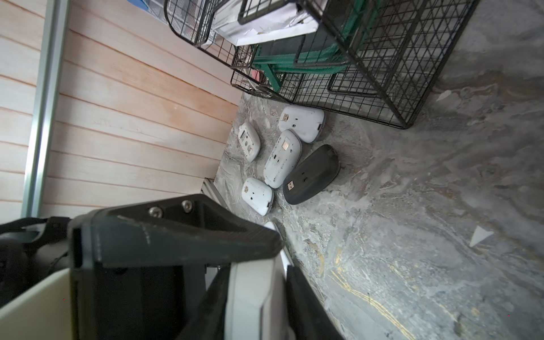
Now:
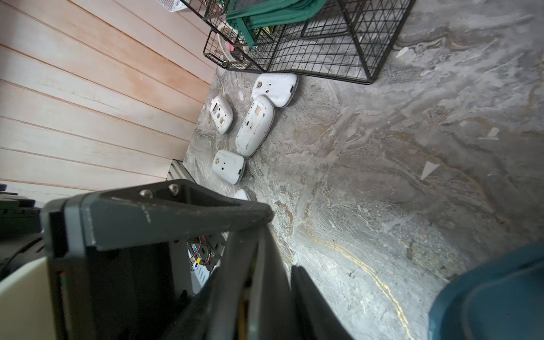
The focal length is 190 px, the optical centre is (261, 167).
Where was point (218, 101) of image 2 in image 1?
[245, 129]
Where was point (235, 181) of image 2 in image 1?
[264, 213]
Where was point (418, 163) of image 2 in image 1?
[466, 226]
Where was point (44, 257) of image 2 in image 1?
moved
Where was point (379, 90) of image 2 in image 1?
[417, 136]
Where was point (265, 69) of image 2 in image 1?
[291, 99]
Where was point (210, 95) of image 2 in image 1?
[238, 118]
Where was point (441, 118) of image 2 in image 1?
[495, 179]
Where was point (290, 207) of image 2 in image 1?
[320, 248]
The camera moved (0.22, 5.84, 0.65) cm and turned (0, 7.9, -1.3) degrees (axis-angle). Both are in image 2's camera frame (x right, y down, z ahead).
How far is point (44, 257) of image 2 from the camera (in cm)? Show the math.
Same point in image 1: it moved, so can't triangulate
Estimated depth ≈ 7.9 cm
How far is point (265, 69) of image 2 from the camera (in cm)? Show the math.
Same point in image 1: (291, 99)
Lens distortion: small, but non-square pixels can throw off triangulation
Estimated depth ≈ 39.7 cm
